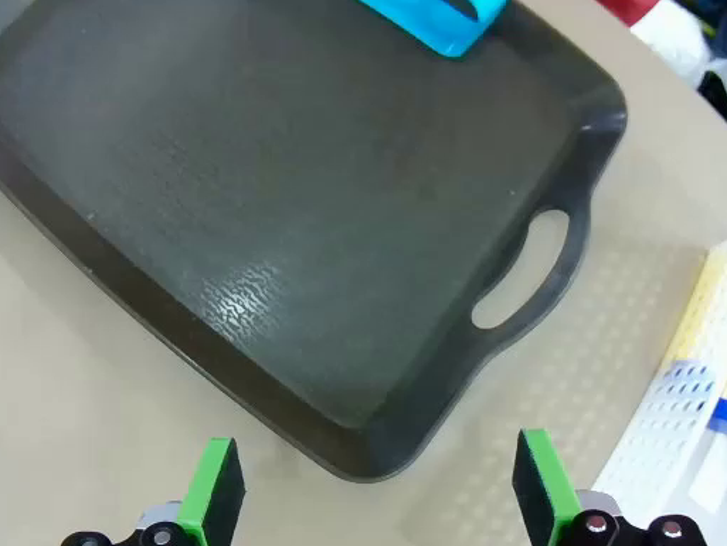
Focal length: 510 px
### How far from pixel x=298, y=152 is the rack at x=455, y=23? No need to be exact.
116 millimeters.

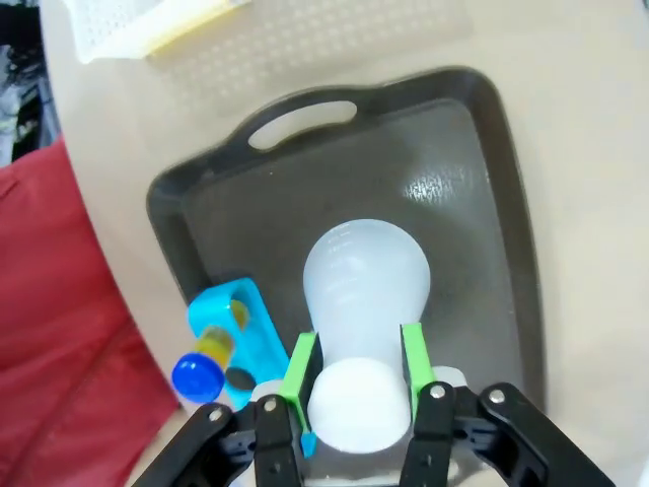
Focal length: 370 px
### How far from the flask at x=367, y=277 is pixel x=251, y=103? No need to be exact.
178 millimeters.

